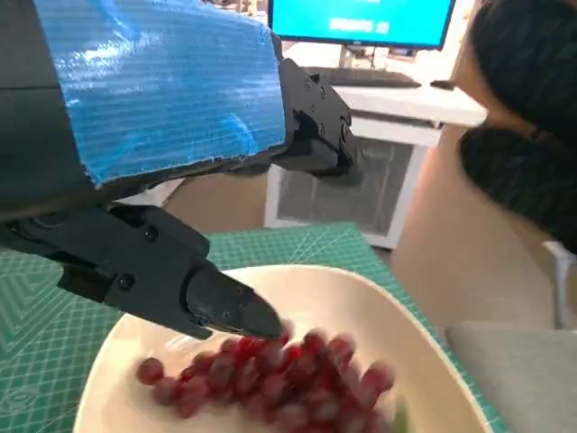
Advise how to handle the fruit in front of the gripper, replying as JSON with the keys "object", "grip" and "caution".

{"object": "red grapes", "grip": "close gently around the bunch", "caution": "avoid squeezing hard, as the grapes can crush or come loose"}

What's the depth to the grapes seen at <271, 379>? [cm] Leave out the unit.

22.0

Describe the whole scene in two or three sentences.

A black gripper with blue tape on it reaches over a pale plate holding a bunch of red grapes, which rests on a green gridded mat. Behind it, a lit monitor and a keyboard sit on a white desk. Dark, blurry rounded shapes are visible at the upper right.

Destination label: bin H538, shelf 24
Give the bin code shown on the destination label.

The bin code is H538.

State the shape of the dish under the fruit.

The dish is round.

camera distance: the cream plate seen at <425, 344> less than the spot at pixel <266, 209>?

yes

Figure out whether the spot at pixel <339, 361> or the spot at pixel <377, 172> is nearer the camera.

spot at pixel <339, 361>

